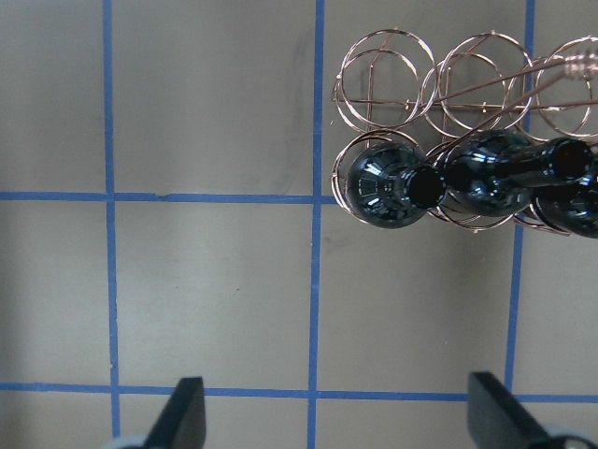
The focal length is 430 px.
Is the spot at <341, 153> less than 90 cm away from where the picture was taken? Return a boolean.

True

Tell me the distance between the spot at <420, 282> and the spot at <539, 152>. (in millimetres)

Straight line: 274 mm.

